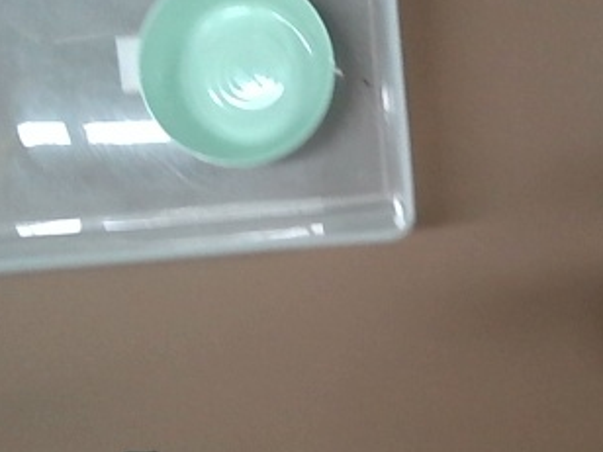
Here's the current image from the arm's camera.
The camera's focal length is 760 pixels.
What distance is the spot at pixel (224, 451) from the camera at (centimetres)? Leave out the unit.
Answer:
54.9
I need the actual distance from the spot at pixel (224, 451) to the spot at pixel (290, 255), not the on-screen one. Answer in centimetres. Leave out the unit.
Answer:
14.7
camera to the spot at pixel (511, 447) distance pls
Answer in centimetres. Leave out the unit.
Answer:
52.1
